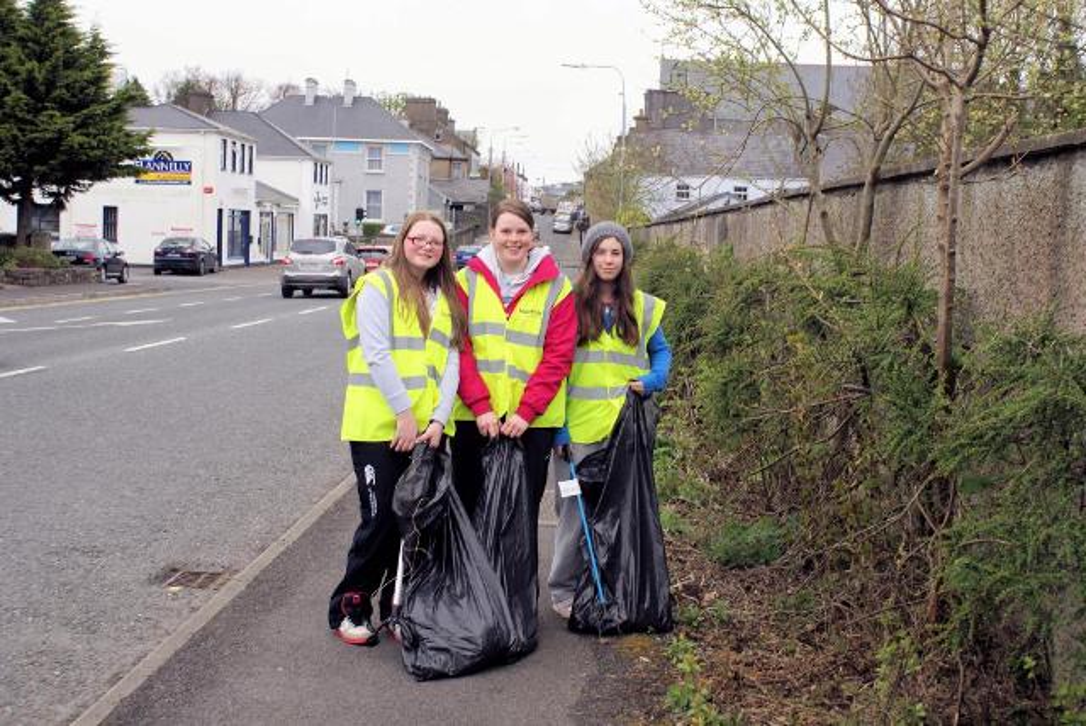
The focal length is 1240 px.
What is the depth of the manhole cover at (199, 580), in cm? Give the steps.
Edges: (164, 578), (226, 580)
Actual size: about 31.1 cm
Size in the image = sqrt((226 - 164)^2 + (580 - 578)^2) = 62 px
Distance from the camera = focal length * actual size / size in the image = 1240 * 31.1 / 62 = 622.0 cm
